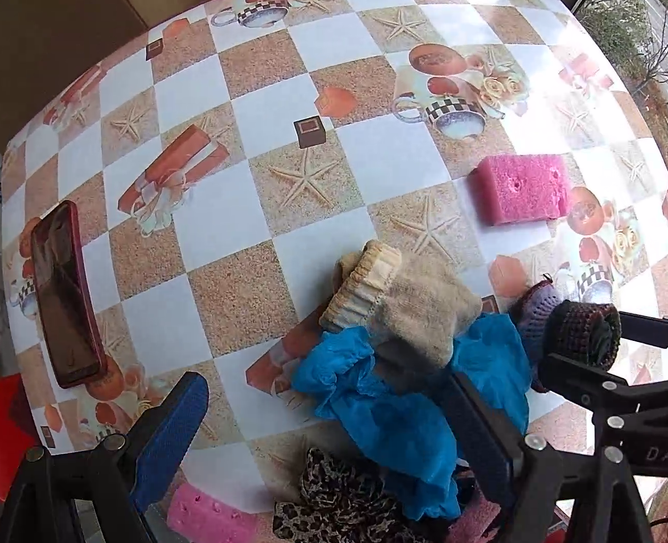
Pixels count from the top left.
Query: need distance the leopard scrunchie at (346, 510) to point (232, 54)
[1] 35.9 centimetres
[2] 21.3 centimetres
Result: [1]
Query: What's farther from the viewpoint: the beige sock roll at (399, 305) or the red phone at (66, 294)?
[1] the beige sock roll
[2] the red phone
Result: [2]
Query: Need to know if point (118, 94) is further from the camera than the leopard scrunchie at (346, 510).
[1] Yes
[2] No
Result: [1]
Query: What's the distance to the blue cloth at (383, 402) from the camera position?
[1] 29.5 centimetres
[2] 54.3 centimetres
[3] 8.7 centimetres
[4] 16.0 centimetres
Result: [4]
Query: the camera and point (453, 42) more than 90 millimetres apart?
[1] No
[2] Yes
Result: [2]
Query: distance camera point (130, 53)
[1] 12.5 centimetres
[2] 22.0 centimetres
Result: [2]
